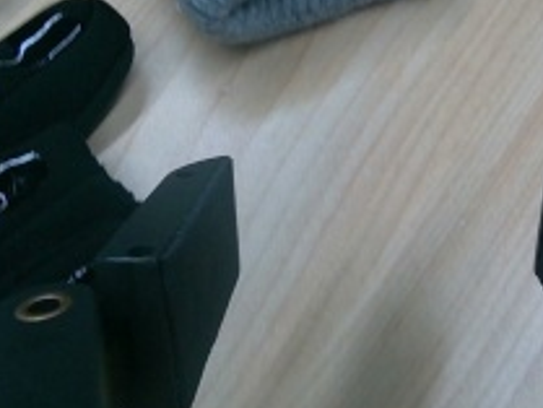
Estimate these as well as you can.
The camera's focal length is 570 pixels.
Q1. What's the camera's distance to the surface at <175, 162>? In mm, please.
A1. ~153 millimetres.

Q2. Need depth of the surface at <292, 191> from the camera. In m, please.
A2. ~0.147 metres.

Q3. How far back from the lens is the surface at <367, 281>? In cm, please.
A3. ~13.6 centimetres.

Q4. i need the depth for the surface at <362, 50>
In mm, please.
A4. ~165 millimetres.

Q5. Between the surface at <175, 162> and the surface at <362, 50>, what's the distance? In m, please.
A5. ~0.063 metres.

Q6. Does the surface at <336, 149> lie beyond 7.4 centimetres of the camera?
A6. Yes.

